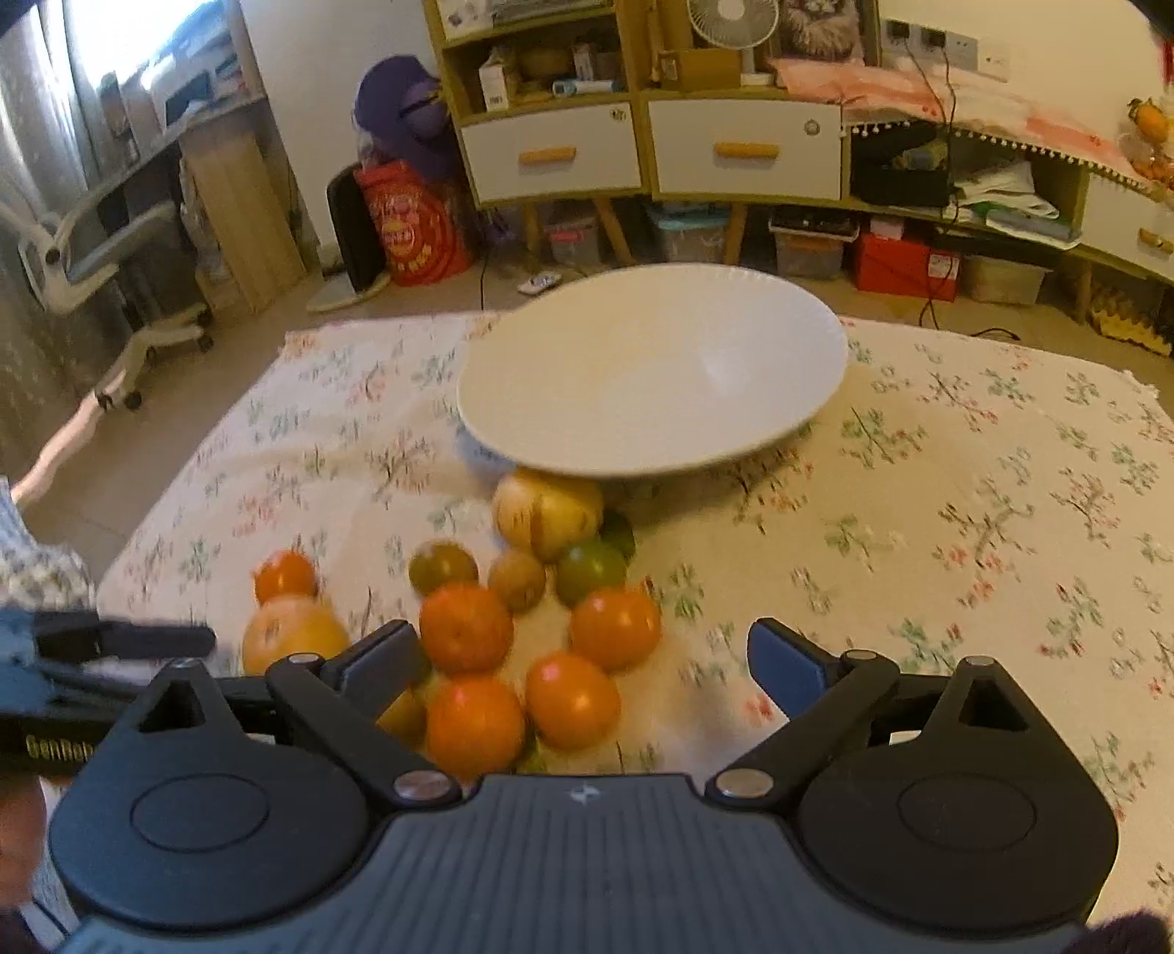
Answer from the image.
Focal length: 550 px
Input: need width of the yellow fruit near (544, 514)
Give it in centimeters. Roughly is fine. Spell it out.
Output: Five centimetres
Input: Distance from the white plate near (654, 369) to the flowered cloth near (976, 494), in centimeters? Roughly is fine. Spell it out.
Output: Twenty centimetres
